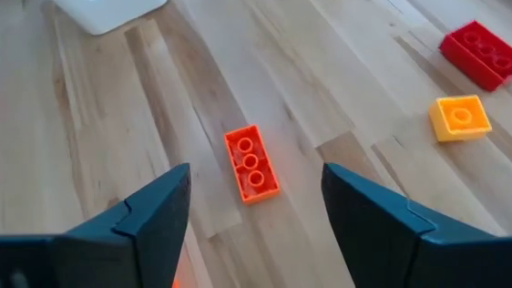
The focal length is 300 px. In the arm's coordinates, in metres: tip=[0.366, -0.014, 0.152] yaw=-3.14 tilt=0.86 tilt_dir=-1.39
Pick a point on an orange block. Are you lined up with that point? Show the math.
Orange block: at (250, 162)
Spot straight below the gripper: (281, 233)
Error right in the picture ≈ -0.022 m
Error up in the picture ≈ 0.058 m
Picture right, in the arm's axes = (cos(yaw), sin(yaw)) = (cos(-3.14), sin(-3.14)) = (-1.000, -0.002)
Picture up, in the arm's axes = (-sin(yaw), cos(yaw)) = (0.002, -1.000)
Move = error right × picture right + error up × picture up = -0.022 × (-1.000, -0.002) + 0.058 × (0.002, -1.000) = (0.022, -0.058) m
Target = tip + move = (0.366, -0.014) + (0.022, -0.058) = (0.388, -0.072) m
Length of the move = √(0.022² + (-0.058)²) = 0.062 m
Lined up (within 0.02 m)? 0.062 ≥ 0.02, so no
